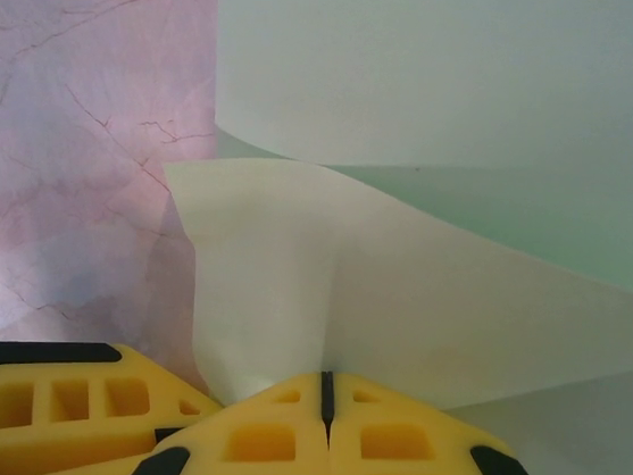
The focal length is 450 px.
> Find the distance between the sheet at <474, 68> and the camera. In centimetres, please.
It's 6.1 cm away.
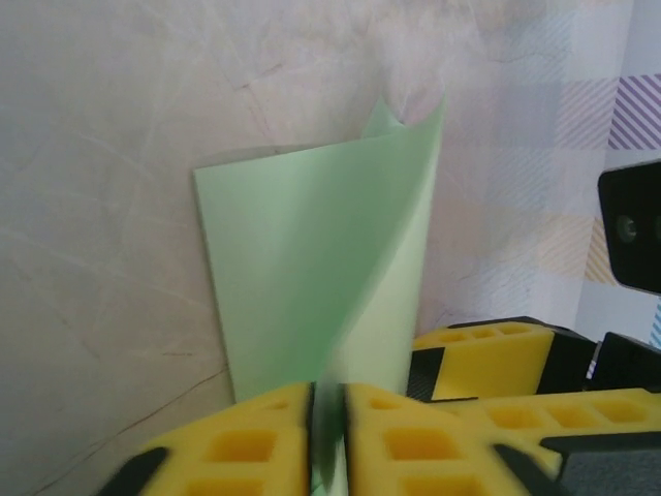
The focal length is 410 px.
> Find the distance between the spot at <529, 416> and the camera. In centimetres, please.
It's 9.4 cm away.
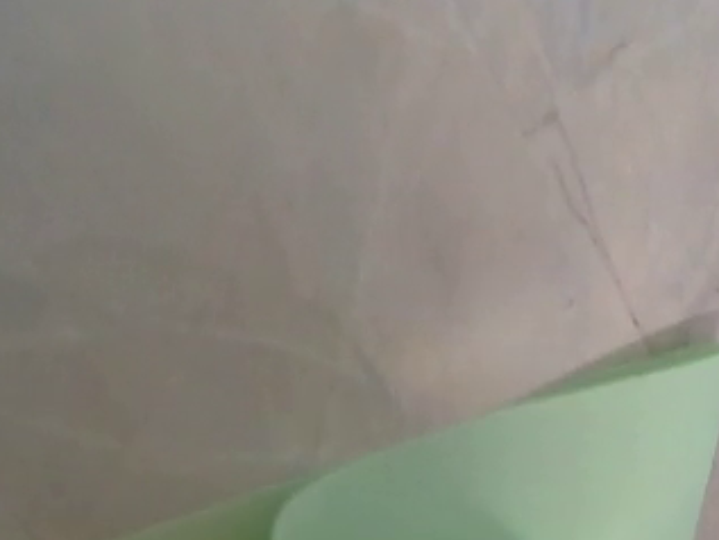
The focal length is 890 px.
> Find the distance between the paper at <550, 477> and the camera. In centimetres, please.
It's 8.9 cm away.
